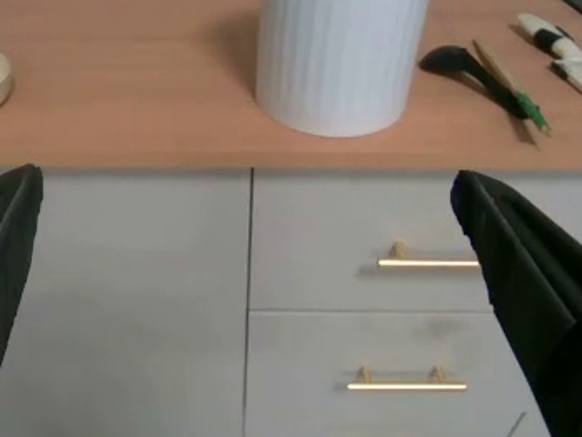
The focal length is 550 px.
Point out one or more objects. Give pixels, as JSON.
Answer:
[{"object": "green-marked handle", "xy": [534, 112]}]

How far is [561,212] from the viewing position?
0.547m

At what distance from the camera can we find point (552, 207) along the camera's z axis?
1.774 ft

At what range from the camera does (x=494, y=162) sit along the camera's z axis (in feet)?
1.566

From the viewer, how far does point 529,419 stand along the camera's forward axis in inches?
32.62
